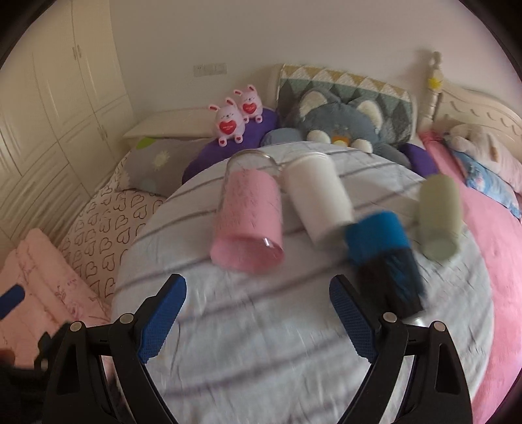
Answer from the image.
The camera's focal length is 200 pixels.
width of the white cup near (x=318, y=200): 6.0 centimetres
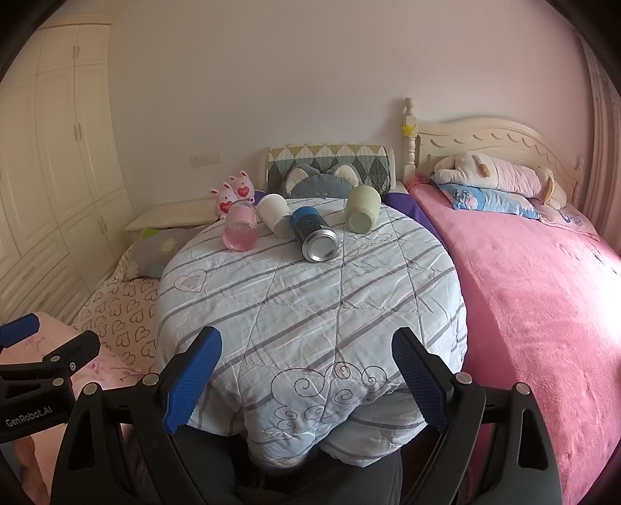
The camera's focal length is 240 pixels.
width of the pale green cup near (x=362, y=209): 7.1 centimetres
